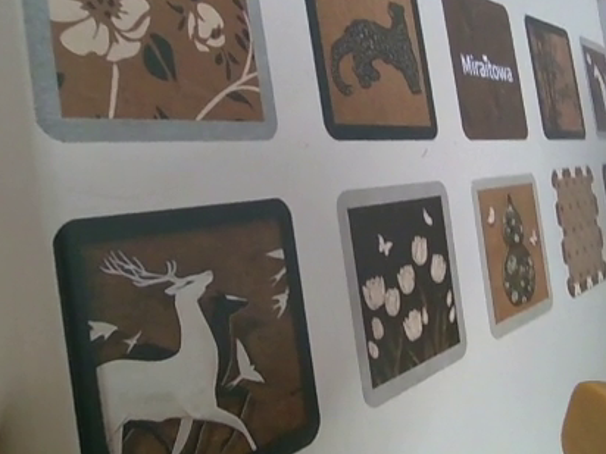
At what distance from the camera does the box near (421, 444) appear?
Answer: 0.119 m
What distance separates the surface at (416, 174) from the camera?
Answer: 0.126 m
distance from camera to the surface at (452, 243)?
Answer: 0.134 m
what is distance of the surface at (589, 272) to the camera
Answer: 0.194 m
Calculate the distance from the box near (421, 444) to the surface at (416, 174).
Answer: 0.056 m
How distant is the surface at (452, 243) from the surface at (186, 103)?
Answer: 0.075 m
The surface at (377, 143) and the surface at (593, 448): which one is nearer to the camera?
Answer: the surface at (593, 448)
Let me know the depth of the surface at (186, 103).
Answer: 0.084 m
